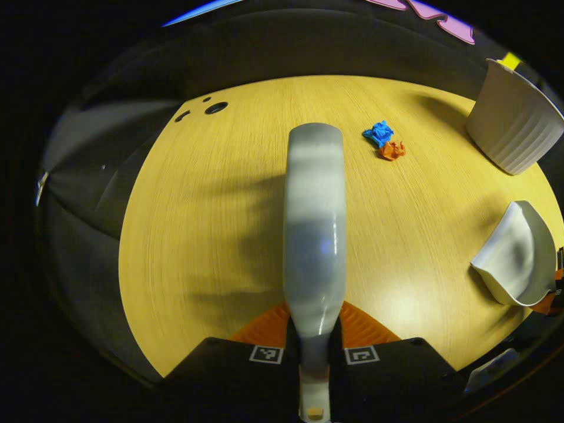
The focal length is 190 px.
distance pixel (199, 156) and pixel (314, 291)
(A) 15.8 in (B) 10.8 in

B

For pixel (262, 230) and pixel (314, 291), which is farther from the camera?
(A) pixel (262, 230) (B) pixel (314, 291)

A

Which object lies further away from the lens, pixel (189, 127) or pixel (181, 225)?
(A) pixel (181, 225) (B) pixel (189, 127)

B

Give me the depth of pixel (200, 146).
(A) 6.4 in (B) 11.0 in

B

